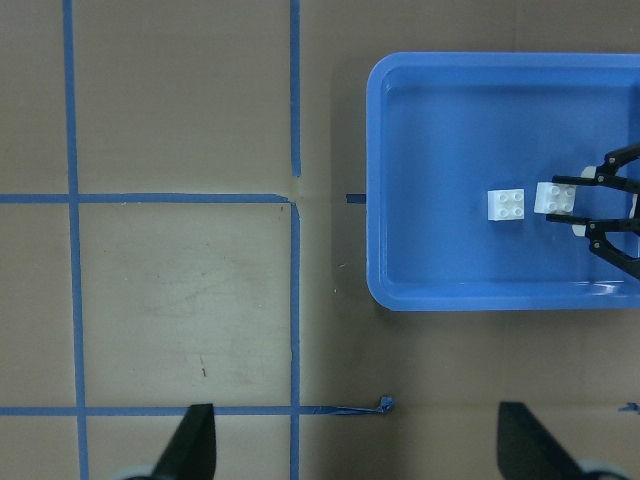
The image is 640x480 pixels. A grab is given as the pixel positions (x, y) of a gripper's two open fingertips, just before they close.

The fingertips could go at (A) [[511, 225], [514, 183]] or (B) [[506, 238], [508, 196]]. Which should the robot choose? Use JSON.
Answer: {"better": "A", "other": "finger_hits_object"}

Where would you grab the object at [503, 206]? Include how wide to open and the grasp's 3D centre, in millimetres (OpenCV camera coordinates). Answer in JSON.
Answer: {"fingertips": [[476, 205], [527, 204]], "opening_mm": 56, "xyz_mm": [195, -38, 508]}

